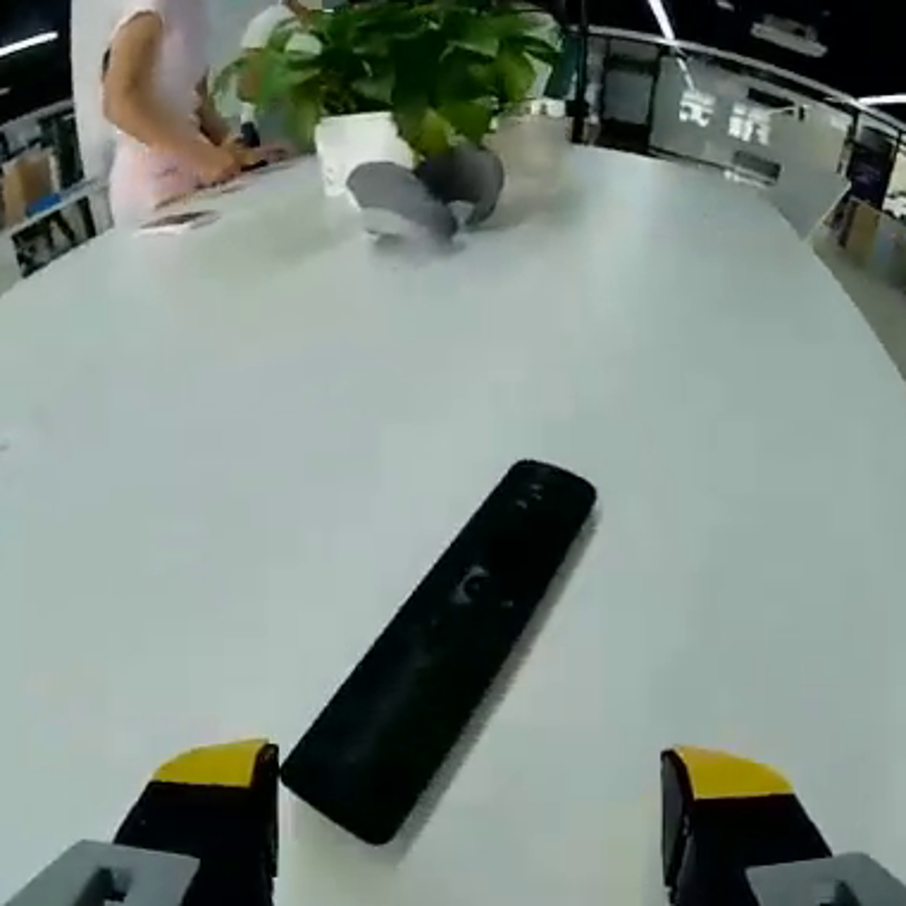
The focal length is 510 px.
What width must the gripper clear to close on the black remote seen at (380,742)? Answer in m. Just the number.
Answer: 0.037
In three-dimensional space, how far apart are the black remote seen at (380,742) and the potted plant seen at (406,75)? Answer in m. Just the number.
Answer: 0.542
